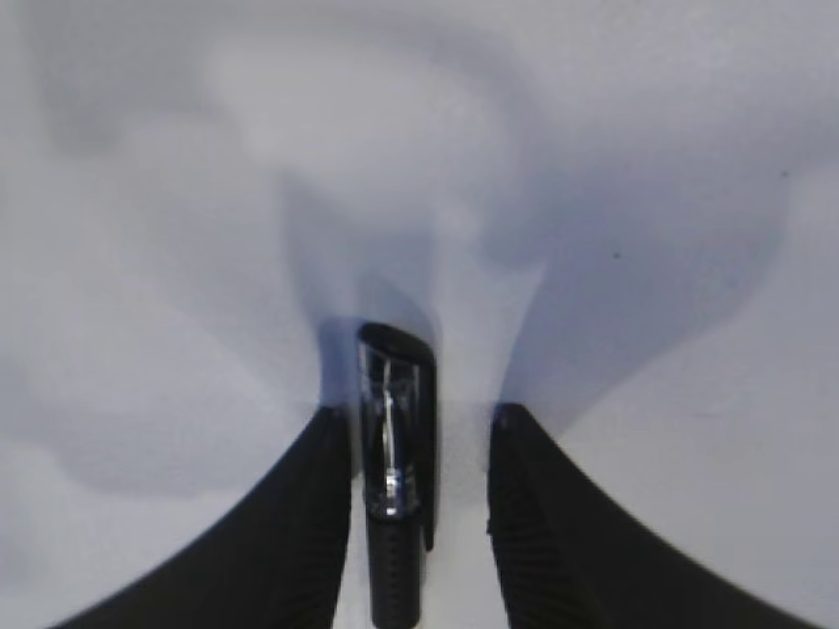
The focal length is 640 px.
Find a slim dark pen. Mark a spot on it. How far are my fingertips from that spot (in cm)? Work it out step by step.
Where the fingertips would meet: pixel (415, 424), depth ≈ 12.1 cm
Slim dark pen: pixel (397, 370), depth ≈ 10.6 cm
Forward = object depth - fingertip depth = 10.6 - 12.1 = -1.5 cm
Right of the fingertips ≈ -0.3 cm
Down from the fingertips ≈ -1.2 cm
Distance = sqrt(forward^2 + right^2 + down^2) = sqrt((-1.5)^2 + (-0.3)^2 + (-1.2)^2) = 1.9 cm
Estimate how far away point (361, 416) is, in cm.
11.3
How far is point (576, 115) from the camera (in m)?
0.094
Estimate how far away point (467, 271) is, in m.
0.106
